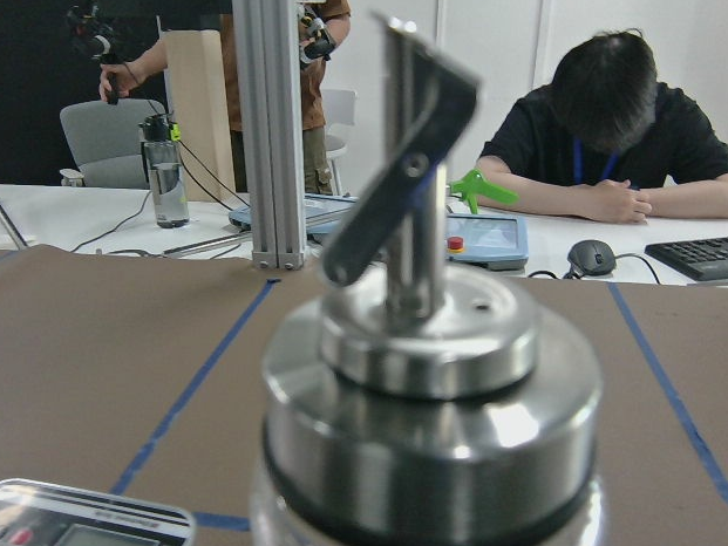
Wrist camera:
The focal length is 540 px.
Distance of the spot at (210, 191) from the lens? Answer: Close to 133.9 cm.
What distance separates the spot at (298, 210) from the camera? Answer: Maybe 64.5 cm.
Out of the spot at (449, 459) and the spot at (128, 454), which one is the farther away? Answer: The spot at (128, 454), it's more distant.
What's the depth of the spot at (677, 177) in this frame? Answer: The spot at (677, 177) sits about 126.7 cm away.
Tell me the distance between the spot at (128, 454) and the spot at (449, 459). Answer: Looks like 33.4 cm.
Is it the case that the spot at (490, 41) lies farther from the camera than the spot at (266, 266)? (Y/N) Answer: Y
